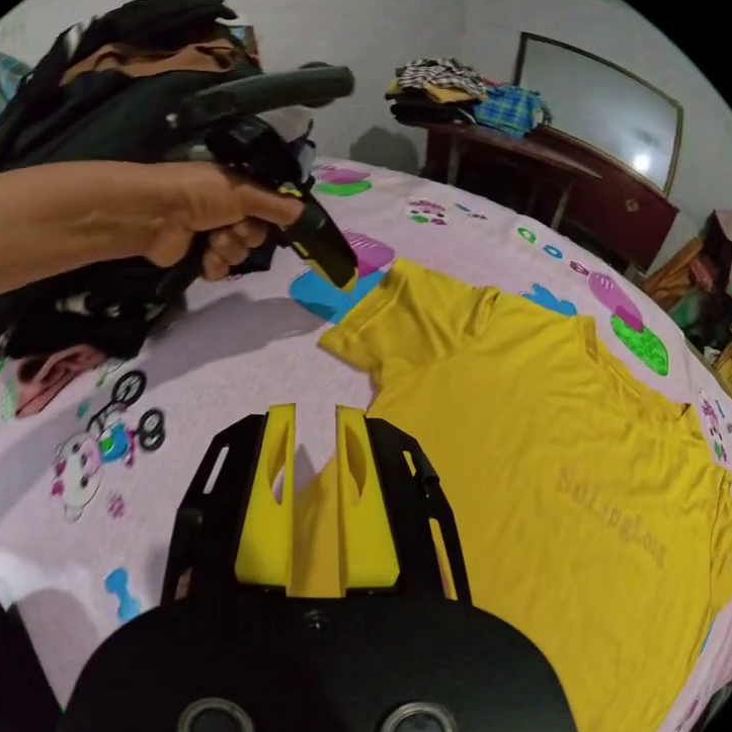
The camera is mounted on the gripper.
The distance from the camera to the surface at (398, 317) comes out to 13.5 inches.
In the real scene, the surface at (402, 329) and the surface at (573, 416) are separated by 8.6 inches, point to point.
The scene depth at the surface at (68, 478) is 7.3 inches.
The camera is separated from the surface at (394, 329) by 13.0 inches.
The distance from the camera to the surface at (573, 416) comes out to 10.8 inches.
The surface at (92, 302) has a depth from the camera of 8.6 inches.
